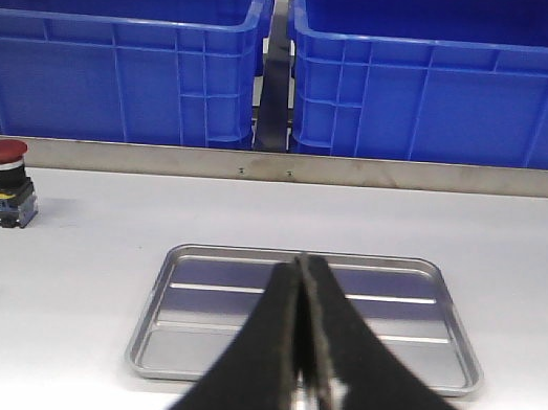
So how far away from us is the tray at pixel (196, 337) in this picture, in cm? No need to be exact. The range from the camera to the tray at pixel (196, 337) is 35 cm.
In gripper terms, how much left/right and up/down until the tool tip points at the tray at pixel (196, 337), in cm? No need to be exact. The alignment correction needed for the tray at pixel (196, 337) in the end effector's frame is 7 cm to the left and 17 cm down.
